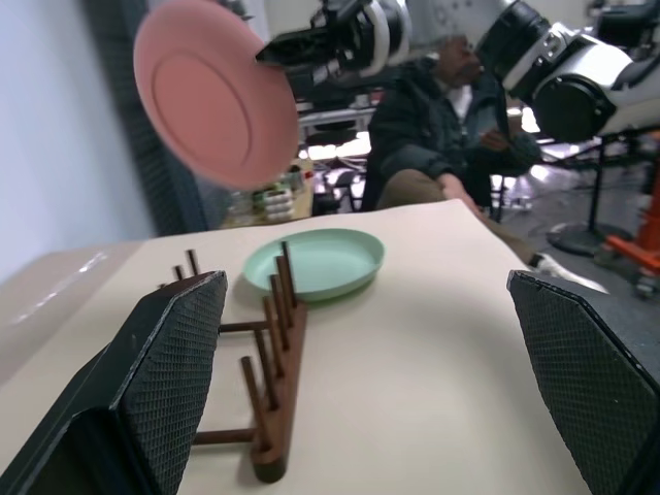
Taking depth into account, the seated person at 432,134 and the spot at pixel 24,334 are 950 millimeters apart.
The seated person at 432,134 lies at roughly 1059 millimeters from the camera.
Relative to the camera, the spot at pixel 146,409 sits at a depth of 63 millimeters.
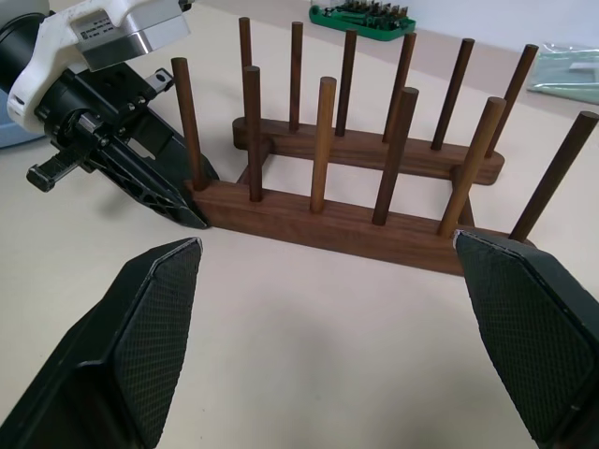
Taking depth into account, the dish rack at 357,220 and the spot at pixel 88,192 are 183 millimeters apart.
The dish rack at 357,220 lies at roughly 212 millimeters from the camera.
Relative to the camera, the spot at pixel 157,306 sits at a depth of 73 millimeters.
